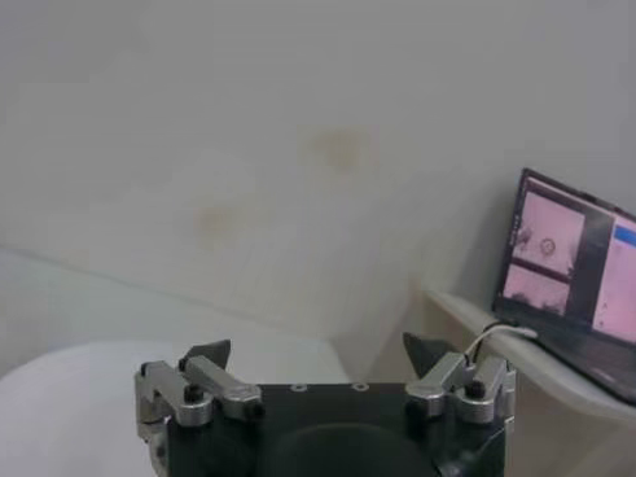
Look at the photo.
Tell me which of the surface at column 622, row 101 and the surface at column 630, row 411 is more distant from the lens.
the surface at column 622, row 101
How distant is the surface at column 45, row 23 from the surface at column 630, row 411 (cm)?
approximately 88.2 cm
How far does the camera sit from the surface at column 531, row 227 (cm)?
approximately 75.3 cm
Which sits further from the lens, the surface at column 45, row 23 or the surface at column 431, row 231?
the surface at column 431, row 231
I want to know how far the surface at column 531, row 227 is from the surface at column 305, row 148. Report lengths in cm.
approximately 41.5 cm
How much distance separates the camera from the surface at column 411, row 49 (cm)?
approximately 71.5 cm
